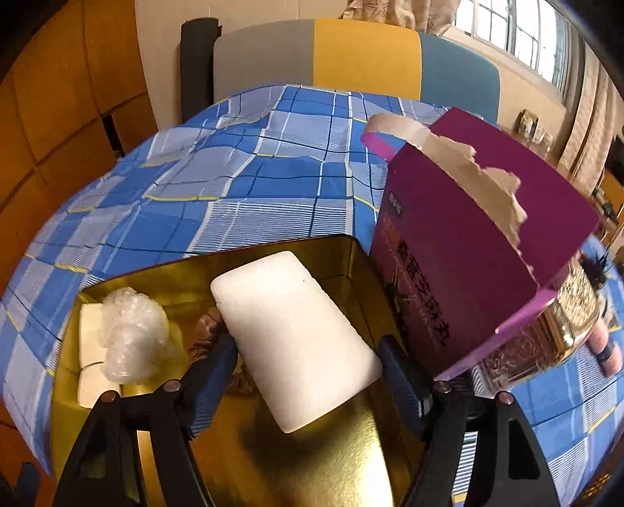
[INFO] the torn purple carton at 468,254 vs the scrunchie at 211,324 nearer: torn purple carton
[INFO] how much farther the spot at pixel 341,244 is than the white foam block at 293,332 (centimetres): 7.1
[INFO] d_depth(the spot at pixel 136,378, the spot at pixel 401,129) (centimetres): 4.4
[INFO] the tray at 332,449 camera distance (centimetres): 13.0
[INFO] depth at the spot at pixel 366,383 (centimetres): 10.0
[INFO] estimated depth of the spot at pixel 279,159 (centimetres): 36.7
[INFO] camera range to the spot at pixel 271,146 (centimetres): 40.5
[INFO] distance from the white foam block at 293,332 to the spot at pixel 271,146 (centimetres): 40.0
